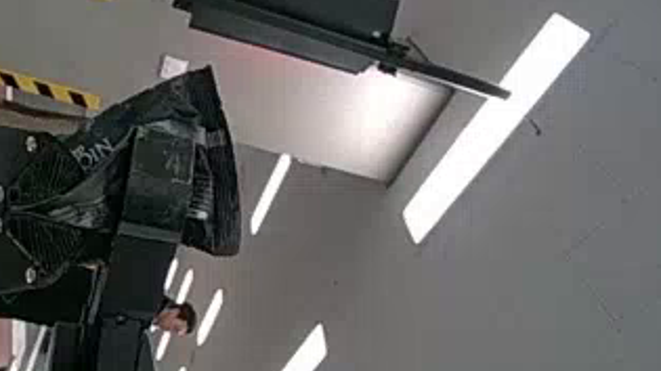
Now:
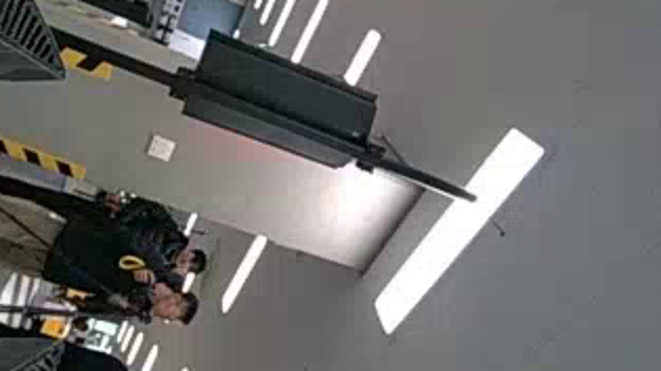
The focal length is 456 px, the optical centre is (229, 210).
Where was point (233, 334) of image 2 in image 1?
[264, 255]
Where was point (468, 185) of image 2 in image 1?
[503, 81]
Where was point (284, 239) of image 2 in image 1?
[307, 156]
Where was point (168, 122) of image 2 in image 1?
[177, 39]
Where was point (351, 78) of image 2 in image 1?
out of view
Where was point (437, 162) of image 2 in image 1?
[467, 61]
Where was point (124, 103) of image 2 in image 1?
[130, 24]
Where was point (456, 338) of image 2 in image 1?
[487, 242]
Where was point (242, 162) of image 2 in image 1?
[258, 77]
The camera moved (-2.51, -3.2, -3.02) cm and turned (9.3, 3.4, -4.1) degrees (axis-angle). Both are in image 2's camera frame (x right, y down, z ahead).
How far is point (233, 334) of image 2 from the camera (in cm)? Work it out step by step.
Same point in image 1: (264, 255)
Lens distortion: small
With the camera's turn undone = (264, 255) rotated by (-9.3, -3.4, 4.1) degrees = (231, 333)
Parallax in x = 231 − 233 = -2 px, too small to triangulate
Estimated depth ≈ 480.4 cm
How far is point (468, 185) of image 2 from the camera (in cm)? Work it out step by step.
Same point in image 1: (503, 81)
Lens distortion: small
With the camera's turn undone = (503, 81) rotated by (-9.3, -3.4, 4.1) degrees = (466, 178)
Parallax in y = 178 − 185 = -7 px, too small to triangulate
Estimated depth ≈ 234.0 cm
